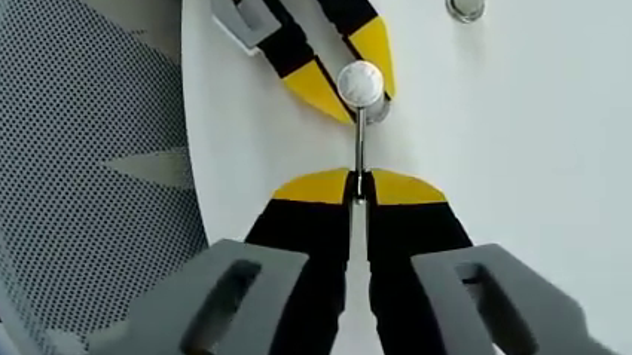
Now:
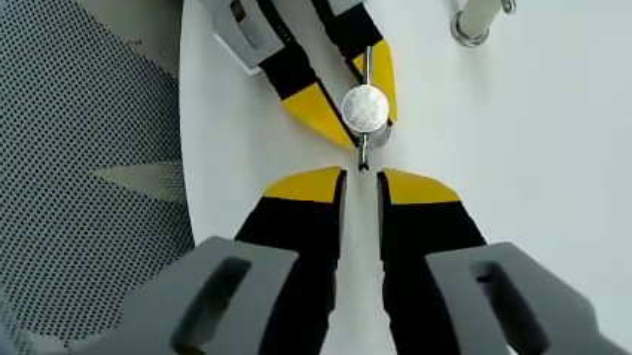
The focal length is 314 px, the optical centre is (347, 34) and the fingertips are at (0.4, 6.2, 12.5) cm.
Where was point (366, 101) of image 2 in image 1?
[362, 77]
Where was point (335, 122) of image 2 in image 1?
[333, 98]
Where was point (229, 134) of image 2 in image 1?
[233, 115]
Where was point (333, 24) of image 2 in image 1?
[329, 2]
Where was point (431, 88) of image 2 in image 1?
[428, 63]
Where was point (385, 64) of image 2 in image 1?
[381, 40]
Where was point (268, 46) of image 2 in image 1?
[266, 27]
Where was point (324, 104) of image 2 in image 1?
[323, 81]
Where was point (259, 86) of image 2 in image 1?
[259, 66]
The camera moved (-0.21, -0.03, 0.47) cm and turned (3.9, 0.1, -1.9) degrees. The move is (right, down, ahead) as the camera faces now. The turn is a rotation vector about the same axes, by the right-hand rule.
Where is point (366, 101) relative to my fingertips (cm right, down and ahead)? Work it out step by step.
Match in image 1: (362, 77)
Lens distortion: small
Corrected for the turn = (362, 77) rotated by (-3.9, -0.1, 1.9) degrees = (360, 99)
Shift in x = 360 - 366 = -6 px, too small to triangulate
Depth ≈ 12.2 cm
Right of the camera = (x - centre x) · depth / focal length = (366 - 347) · 12.2 / 314 = 0.7 cm
Down from the camera = (y - centre y) · depth / focal length = (101 - 34) · 12.2 / 314 = 2.6 cm
From the fingertips = (right, down, depth) - fingertips = (0.7, 2.6, 12.2) - (0.4, 6.2, 12.5) = (0.3, -3.6, -0.3) cm
Would closing now pinch that exact spot? no
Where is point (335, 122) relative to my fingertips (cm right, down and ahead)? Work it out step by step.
Match in image 1: (333, 98)
Lens distortion: small
Corrected for the turn = (333, 98) rotated by (-3.9, -0.1, 1.9) degrees = (330, 120)
Shift in x = 330 - 335 = -5 px, too small to triangulate
Depth ≈ 15.8 cm
Right of the camera = (x - centre x) · depth / focal length = (335 - 347) · 15.8 / 314 = -0.6 cm
Down from the camera = (y - centre y) · depth / focal length = (122 - 34) · 15.8 / 314 = 4.4 cm
From the fingertips = (right, down, depth) - fingertips = (-0.6, 4.4, 15.8) - (0.4, 6.2, 12.5) = (-1.0, -1.8, 3.3) cm
Would closing now pinch that exact spot? no
